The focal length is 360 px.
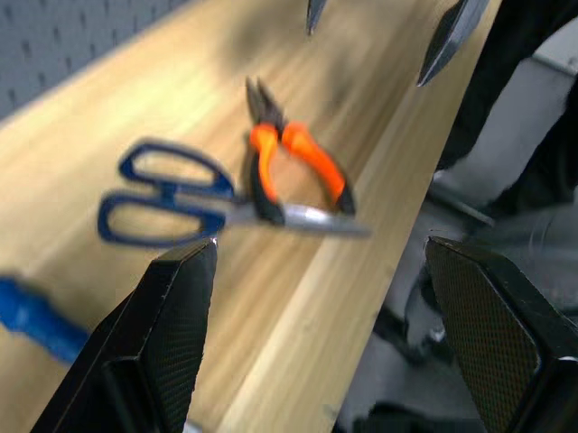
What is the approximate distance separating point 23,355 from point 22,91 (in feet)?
0.615

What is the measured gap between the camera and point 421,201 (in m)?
0.279

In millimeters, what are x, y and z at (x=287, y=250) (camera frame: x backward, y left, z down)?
(-232, 0, 20)

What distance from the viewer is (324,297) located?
0.731 feet

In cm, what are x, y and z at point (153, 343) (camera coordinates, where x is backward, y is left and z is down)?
(-6.4, 2.4, 2.2)

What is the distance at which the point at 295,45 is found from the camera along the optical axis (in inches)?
13.32

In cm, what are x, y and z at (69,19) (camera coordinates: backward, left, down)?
(-26.1, 16.2, -14.9)

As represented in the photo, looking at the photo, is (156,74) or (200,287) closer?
(200,287)

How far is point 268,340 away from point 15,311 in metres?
0.128

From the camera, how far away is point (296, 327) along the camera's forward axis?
209 mm

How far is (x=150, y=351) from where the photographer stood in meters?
0.062

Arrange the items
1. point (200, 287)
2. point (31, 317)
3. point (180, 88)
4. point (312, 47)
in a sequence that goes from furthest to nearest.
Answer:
1. point (312, 47)
2. point (180, 88)
3. point (31, 317)
4. point (200, 287)

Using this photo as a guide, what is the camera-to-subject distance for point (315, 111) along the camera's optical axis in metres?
0.299

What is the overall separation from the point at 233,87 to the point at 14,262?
0.199 metres

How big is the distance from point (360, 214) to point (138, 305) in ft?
0.684

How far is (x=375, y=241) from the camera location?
0.252 meters

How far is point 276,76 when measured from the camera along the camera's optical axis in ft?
1.024

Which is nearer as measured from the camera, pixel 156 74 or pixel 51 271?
pixel 51 271

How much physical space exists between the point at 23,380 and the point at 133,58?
243 millimetres

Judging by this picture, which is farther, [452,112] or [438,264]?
[452,112]

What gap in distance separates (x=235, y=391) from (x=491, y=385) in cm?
14.6

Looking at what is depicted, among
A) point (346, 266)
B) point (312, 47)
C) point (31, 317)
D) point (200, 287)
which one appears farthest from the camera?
point (312, 47)

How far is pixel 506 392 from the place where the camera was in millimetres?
66
